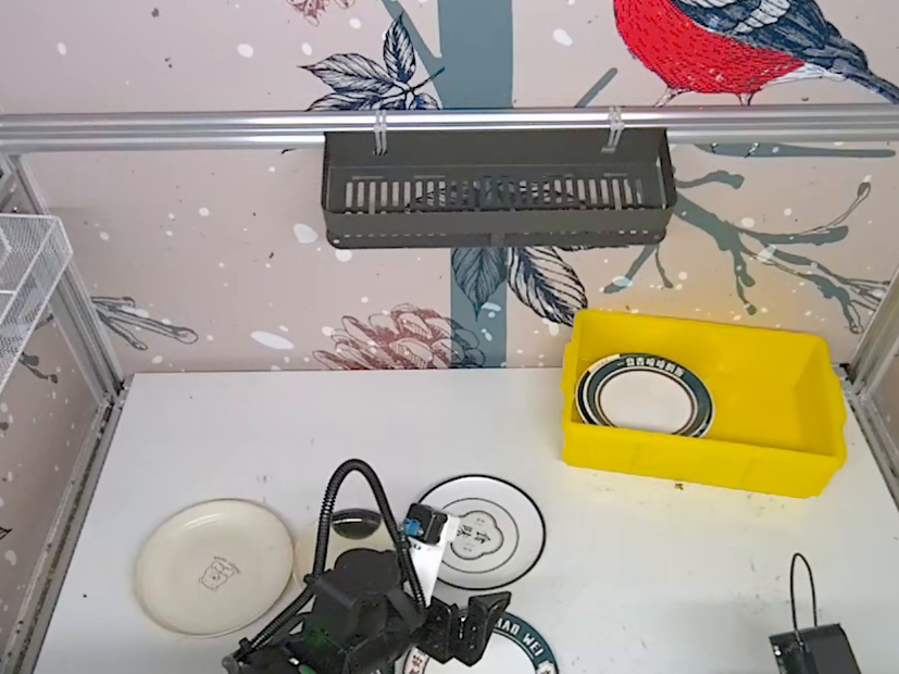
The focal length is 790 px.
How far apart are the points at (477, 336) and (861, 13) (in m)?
0.638
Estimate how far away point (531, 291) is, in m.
1.203
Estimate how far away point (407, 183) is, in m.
0.981
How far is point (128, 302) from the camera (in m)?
1.199
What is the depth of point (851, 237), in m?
1.107
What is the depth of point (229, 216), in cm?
109.6
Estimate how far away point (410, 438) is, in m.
1.176
